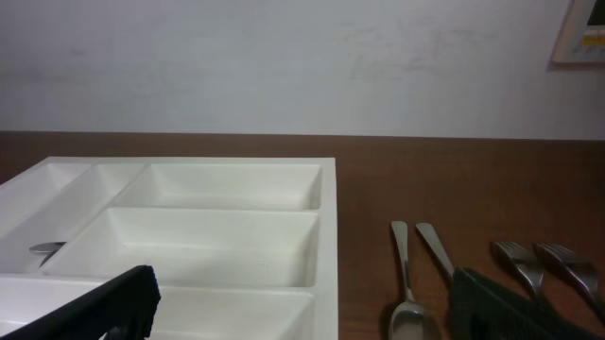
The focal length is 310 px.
the polished steel fork seen at (515, 258) left/right of gripper: right
horizontal and vertical TCP correction for the metal spoon seen at (412, 325): 95 mm to the right, 157 mm down
forward gap from the gripper tips along the gripper's pointing direction to the metal spoon seen at (412, 325): 109 mm
TCP to the polished steel fork seen at (515, 258) along tool axis: 172 mm
